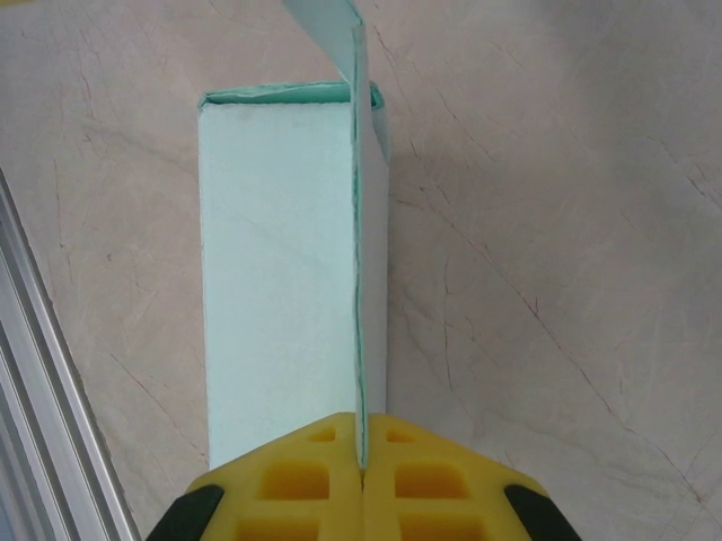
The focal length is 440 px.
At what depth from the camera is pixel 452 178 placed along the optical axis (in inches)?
8.01

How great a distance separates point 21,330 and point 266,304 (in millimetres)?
262

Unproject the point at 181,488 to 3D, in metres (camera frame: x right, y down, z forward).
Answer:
(-0.099, 0.123, 0.248)

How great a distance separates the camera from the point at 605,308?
0.19 metres

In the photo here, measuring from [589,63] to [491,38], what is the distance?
4.3cm

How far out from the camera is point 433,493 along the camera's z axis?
72mm

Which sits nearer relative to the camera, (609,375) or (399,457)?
(399,457)

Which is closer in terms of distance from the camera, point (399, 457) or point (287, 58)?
point (399, 457)

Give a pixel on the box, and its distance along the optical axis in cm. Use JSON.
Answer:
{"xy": [282, 259], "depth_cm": 10.3}

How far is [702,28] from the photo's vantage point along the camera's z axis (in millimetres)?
175

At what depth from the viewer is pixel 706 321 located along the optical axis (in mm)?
176

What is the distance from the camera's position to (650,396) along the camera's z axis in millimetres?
183

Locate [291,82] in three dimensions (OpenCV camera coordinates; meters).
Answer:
(-0.033, -0.096, 0.225)

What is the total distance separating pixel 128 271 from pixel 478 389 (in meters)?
0.20

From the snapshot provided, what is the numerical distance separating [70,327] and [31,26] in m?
0.19

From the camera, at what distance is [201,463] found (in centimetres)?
24.4

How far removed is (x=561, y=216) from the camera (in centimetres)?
19.1

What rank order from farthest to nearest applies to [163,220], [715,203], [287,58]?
[163,220], [287,58], [715,203]
